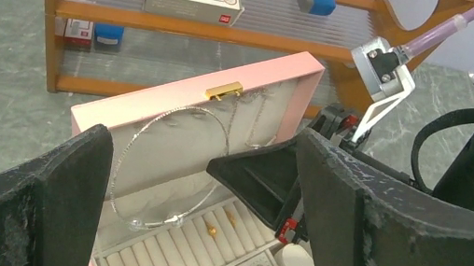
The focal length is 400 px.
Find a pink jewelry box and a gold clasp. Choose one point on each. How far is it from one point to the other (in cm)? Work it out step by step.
Pink jewelry box: at (269, 104), depth ≈ 41.1 cm
Gold clasp: at (216, 92), depth ≈ 31.6 cm
Gap across the image ≈ 5.4 cm
Depth gap = 41.1 − 31.6 = 9.5 cm
Straight-line distance = √(gap across the image² + depth gap²) = √(5.4² + 9.5²) = 10.9 cm
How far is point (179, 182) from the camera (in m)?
0.40
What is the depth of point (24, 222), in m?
0.08
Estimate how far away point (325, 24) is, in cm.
59.1
